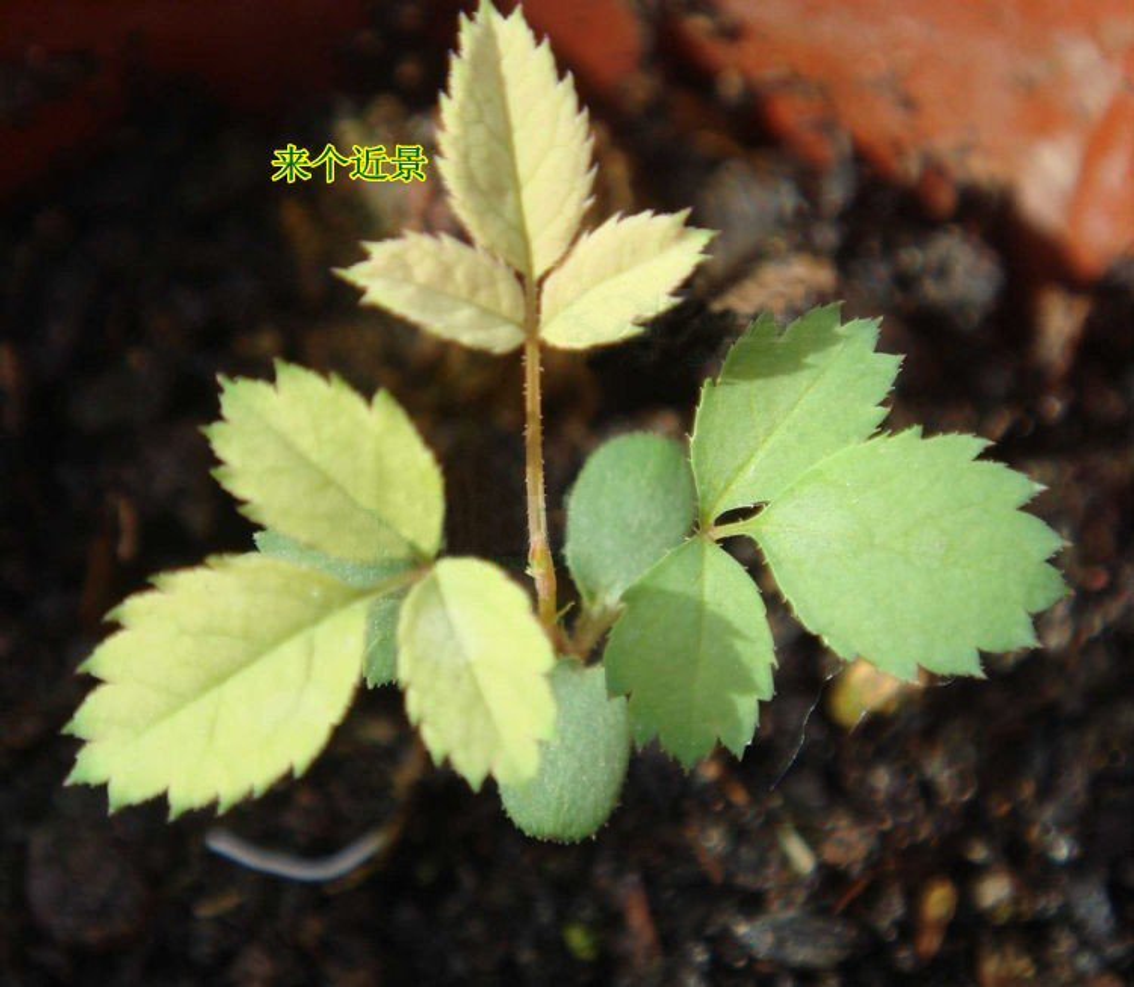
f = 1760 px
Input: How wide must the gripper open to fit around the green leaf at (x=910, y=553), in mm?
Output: 9
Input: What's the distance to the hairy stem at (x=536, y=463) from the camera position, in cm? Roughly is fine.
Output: 6
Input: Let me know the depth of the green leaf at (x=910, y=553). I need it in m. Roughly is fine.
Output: 0.06
